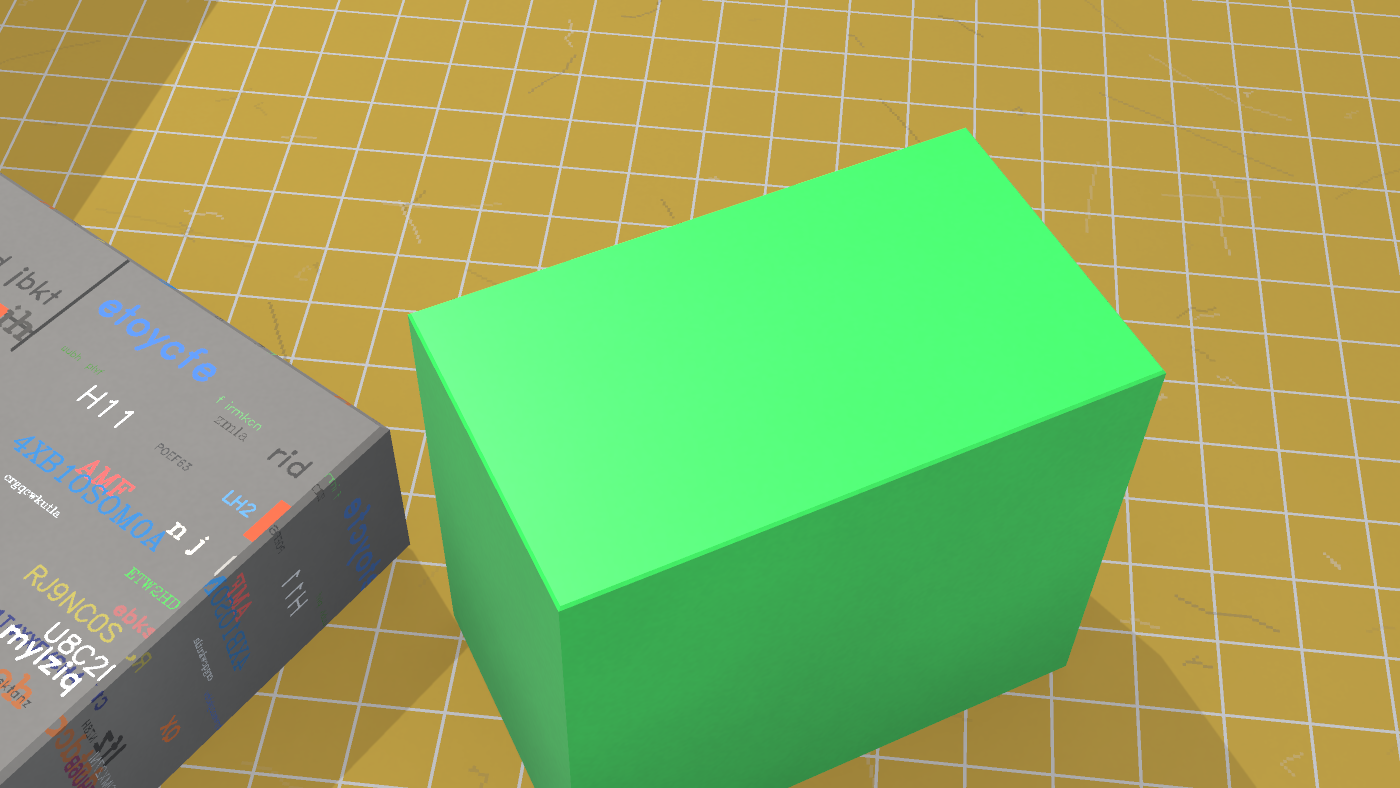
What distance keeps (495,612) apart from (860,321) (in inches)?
2.11

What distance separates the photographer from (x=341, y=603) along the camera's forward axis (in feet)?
0.804

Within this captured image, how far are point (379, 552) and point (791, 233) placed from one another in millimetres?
76

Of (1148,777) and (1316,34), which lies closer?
(1148,777)

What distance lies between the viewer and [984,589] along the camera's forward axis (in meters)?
0.215

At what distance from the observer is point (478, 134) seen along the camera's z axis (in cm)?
30.4

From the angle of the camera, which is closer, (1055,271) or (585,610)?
(585,610)

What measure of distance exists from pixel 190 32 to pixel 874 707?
17.4 cm

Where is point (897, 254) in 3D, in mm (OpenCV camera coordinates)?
(22, -15, 206)

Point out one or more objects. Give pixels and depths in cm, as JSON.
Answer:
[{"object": "block", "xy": [780, 474], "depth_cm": 18.7}]

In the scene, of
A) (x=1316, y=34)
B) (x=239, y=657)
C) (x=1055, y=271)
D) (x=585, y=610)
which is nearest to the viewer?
(x=585, y=610)

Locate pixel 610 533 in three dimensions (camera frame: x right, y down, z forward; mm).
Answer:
(-9, 14, 182)

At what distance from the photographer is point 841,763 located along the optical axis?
0.234m

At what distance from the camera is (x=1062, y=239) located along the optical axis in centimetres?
29.2

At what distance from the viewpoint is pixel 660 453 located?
0.188 metres

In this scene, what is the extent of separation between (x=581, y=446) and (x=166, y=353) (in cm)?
7.6

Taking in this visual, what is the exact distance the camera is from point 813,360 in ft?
0.643

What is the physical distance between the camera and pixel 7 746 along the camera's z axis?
204 mm
